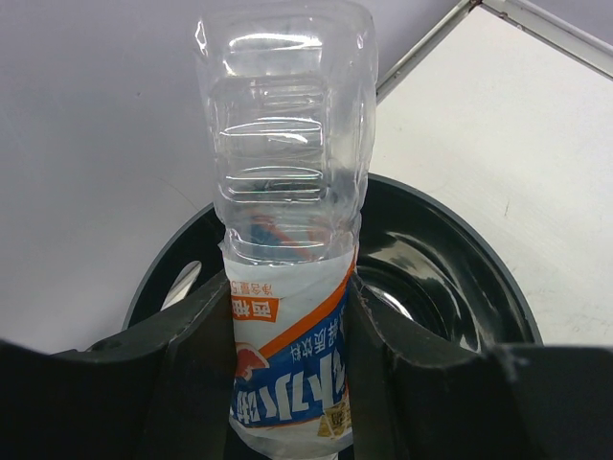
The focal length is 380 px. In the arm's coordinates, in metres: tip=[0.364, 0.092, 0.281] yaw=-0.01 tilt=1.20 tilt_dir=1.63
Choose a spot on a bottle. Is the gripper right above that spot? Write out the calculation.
Bottle: pixel (288, 69)
Going straight down, the gripper lands at: (291, 277)
Error right in the picture ~ 0.005 m
Error up in the picture ~ 0.066 m
Picture right, in the arm's axes = (cos(yaw), sin(yaw)) = (cos(-0.01), sin(-0.01)) = (1.000, -0.010)
Picture up, in the arm's axes = (-sin(yaw), cos(yaw)) = (0.010, 1.000)
Move = error right * picture right + error up * picture up = 0.005 * (1.000, -0.010) + 0.066 * (0.010, 1.000) = (0.006, 0.066) m
Goal = tip + move = (0.364, 0.092) + (0.006, 0.066) = (0.370, 0.158) m
Length of the move = sqrt(0.006**2 + 0.066**2) = 0.066 m
Lined up (within 0.02 m)? 0.066 >= 0.02, so no
